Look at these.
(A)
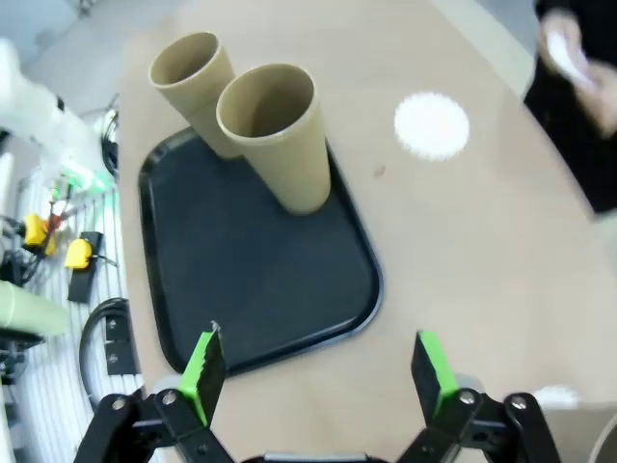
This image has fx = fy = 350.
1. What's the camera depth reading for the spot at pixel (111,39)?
approximately 2164mm
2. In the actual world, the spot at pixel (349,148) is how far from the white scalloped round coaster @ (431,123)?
approximately 112mm
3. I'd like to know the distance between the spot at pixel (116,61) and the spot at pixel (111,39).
approximately 436mm
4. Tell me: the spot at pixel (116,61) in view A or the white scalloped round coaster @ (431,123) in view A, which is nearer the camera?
the white scalloped round coaster @ (431,123) in view A
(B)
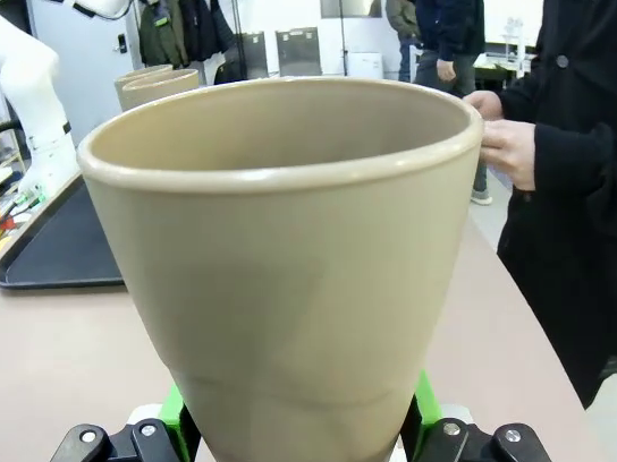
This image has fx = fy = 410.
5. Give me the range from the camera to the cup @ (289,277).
approximately 60mm
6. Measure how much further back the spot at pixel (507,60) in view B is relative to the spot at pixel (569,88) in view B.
approximately 2255mm
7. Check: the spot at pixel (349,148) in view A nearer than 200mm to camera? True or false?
false
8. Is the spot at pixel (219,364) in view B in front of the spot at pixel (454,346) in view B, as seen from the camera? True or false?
true
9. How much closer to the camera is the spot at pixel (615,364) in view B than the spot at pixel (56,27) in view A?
1973mm
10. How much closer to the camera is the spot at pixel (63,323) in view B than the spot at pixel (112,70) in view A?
1659mm
